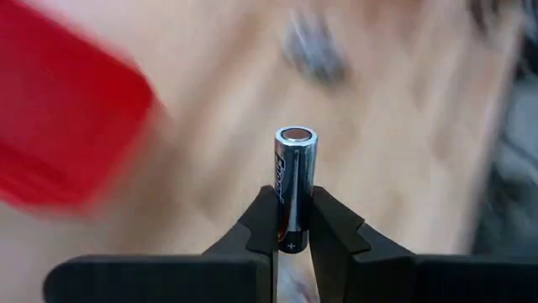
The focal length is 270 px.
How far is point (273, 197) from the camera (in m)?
0.092
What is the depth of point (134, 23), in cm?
29.8
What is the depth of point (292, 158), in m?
0.085
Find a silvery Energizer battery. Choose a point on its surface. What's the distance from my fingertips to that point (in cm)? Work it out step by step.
Where the fingertips would meet: at (296, 201), depth ≈ 11.0 cm
Silvery Energizer battery: at (296, 139), depth ≈ 8.7 cm
Ahead = object depth - fingertip depth = 8.7 - 11.0 = -2.3 cm
Right of the fingertips ≈ -0.2 cm
Down from the fingertips ≈ -2.4 cm
Distance = √(ahead² + right² + down²) = √((-2.3)² + (-0.2)² + (-2.4)²) = 3.3 cm
